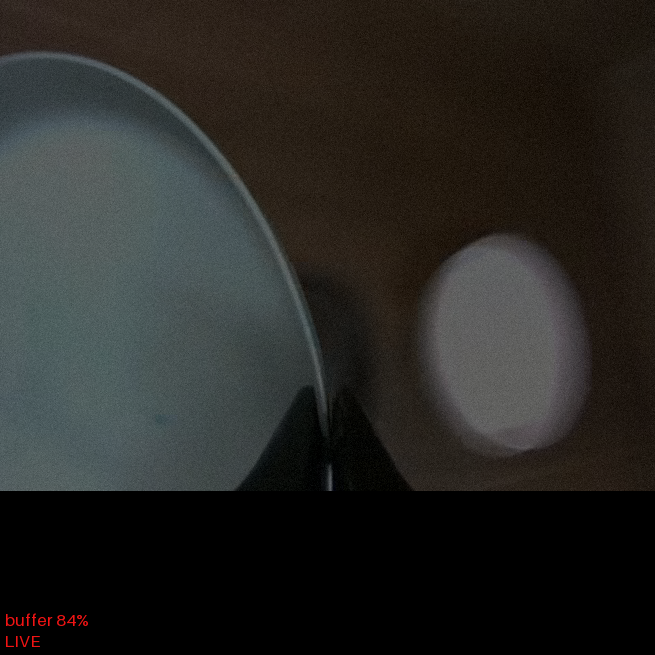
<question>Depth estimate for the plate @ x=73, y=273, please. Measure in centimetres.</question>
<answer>12.7</answer>
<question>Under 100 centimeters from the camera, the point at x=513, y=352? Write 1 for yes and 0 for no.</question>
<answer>1</answer>
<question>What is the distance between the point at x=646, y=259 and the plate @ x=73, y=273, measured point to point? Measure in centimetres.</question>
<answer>70.8</answer>
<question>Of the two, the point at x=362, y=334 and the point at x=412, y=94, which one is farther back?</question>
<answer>point at x=412, y=94</answer>
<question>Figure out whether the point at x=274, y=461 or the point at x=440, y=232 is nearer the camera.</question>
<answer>point at x=274, y=461</answer>
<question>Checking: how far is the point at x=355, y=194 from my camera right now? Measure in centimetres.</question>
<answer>39.0</answer>
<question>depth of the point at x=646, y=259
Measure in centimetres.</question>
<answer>61.1</answer>
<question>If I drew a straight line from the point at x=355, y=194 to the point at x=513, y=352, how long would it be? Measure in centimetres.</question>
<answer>22.2</answer>
